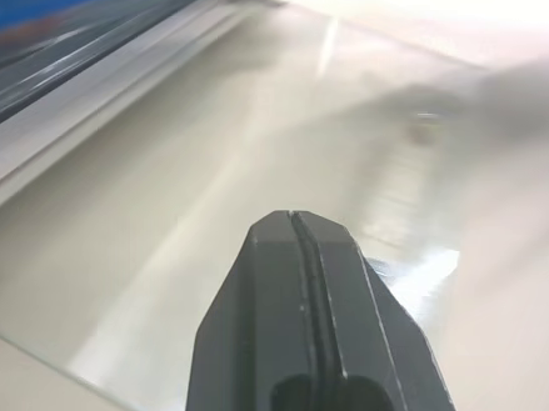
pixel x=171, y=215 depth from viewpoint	19.2 centimeters
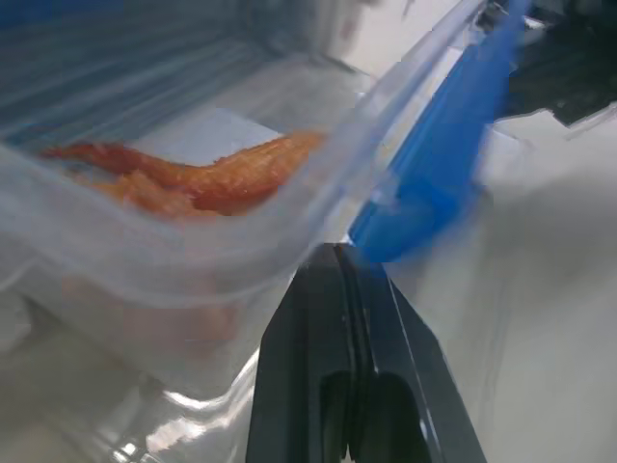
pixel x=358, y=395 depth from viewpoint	6.1 centimeters
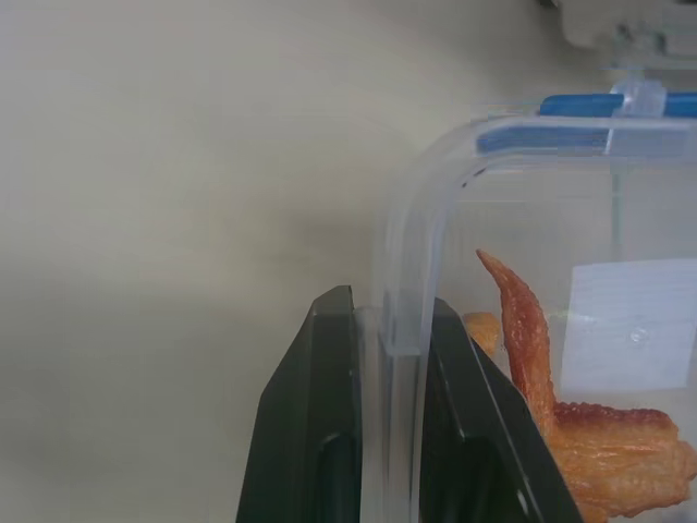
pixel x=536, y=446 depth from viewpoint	6.1 centimeters
